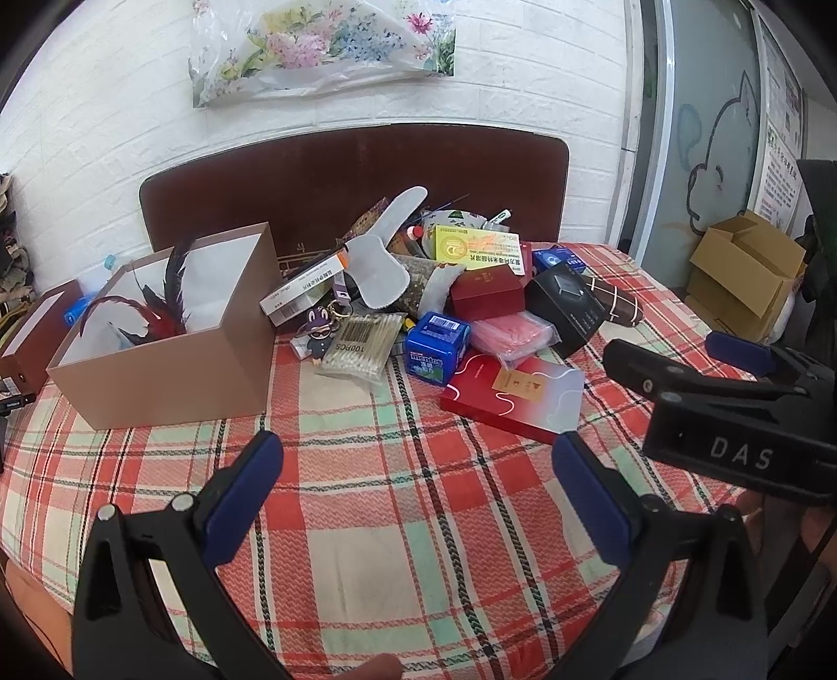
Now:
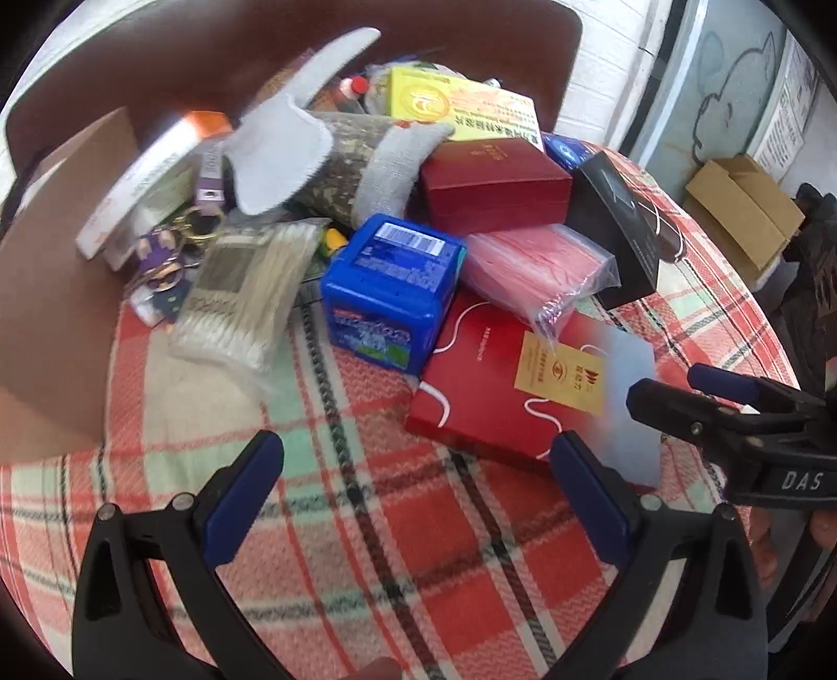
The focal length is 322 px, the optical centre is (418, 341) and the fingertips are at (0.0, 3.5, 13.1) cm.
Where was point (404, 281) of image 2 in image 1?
[440, 339]
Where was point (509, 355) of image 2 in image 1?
[491, 375]
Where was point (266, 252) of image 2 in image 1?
[378, 326]
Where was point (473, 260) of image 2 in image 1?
[473, 332]
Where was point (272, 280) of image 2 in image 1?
[382, 339]
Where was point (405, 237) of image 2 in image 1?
[442, 322]
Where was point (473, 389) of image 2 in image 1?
[472, 388]
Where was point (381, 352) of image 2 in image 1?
[430, 373]
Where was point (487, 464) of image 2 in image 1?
[478, 424]
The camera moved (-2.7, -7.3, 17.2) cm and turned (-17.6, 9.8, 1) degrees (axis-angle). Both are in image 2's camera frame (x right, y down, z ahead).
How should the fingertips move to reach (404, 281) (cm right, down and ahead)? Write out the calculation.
In image 1: (440, 339)
Lens distortion: too large to triangulate
Depth by eye ≈ 13.1 cm
Right of the camera = (x − centre x) × depth / focal length = (404 − 418) × 13.1 / 322 = -0.6 cm
Down from the camera = (y − centre y) × depth / focal length = (281 − 341) × 13.1 / 322 = -2.4 cm
From the fingertips = (right, down, depth) − fingertips = (-0.6, -2.4, 13.1) − (0.0, 3.5, 13.1) = (-0.6, -5.9, 0.0) cm
Would closing now pinch that exact spot? no
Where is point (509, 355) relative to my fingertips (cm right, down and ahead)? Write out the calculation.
In image 1: (491, 375)
Lens distortion: small
With the camera's turn undone = (491, 375) rotated by (17.6, -9.8, -1) degrees = (435, 274)
Shift in y = 274 − 355 = -81 px
Pixels from centre = 274 − 341 = -67 px
Depth = (focal length × move down − pixels from centre × move ahead) / shift = (322 × (-7.3) − (-67) × 17.2) / (-81) = (-2350.6 − (-1152.4)) / (-81) = -1198.2 / (-81) = 14.8 cm
Right of the camera = (x − centre x) × depth / focal length = (509 − 418) × 14.8 / 322 = 4.2 cm
Down from the camera = (y − centre y) × depth / focal length = (355 − 341) × 14.8 / 322 = 0.6 cm
From the fingertips = (right, down, depth) − fingertips = (4.2, 0.6, 14.8) − (0.0, 3.5, 13.1) = (4.2, -2.9, 1.7) cm
Would closing now pinch that exact spot? no
